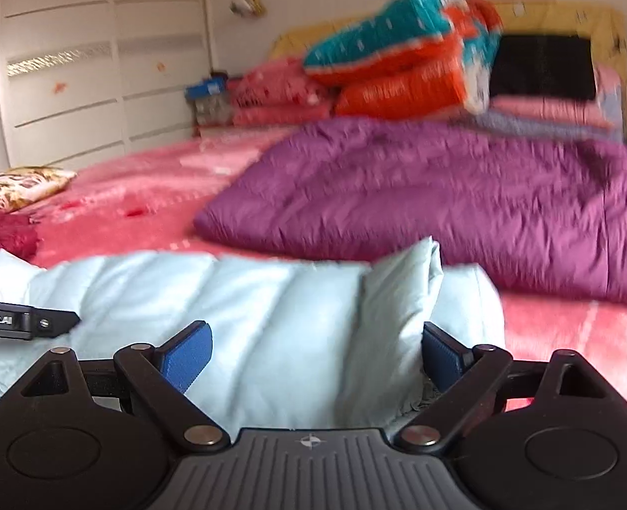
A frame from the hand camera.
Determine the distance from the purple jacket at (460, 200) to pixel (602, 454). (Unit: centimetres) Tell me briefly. About 29.4 centimetres apart.
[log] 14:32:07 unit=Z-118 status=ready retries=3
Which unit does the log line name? The log line names unit Z-118.
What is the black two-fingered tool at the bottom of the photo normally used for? Gripping and picking things up
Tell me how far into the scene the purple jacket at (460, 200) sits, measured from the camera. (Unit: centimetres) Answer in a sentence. It's roughly 31.2 centimetres from the lens.
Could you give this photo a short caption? A black gripper reaches toward pale blue quilted fabric on a red cover, with a purple quilted item behind it.
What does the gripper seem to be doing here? It seems to be handling or folding a piece of soft quilted fabric.
